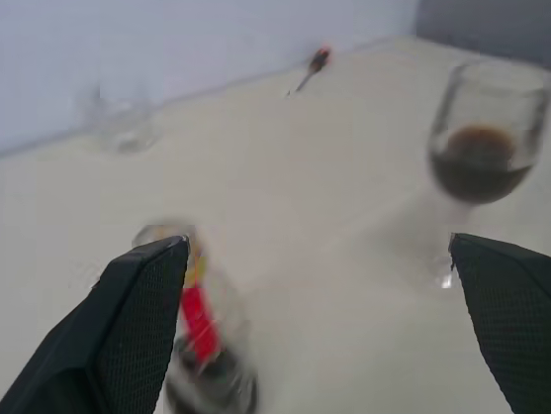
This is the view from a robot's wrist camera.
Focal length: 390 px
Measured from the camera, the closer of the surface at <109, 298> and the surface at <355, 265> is the surface at <109, 298>.
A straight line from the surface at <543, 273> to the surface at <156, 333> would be 3 inches long.
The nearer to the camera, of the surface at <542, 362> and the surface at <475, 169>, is the surface at <542, 362>.
